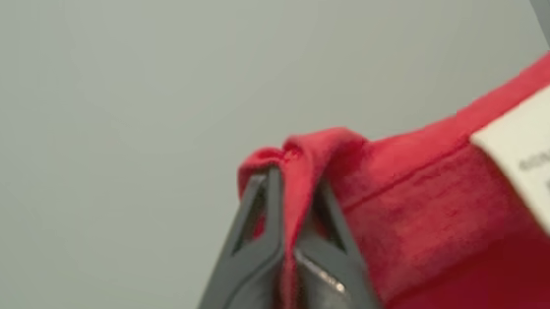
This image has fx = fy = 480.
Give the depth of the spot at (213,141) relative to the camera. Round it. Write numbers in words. Fifty-one centimetres.
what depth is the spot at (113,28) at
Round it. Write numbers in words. Fifty centimetres.
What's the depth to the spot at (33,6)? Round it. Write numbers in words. Forty-nine centimetres.
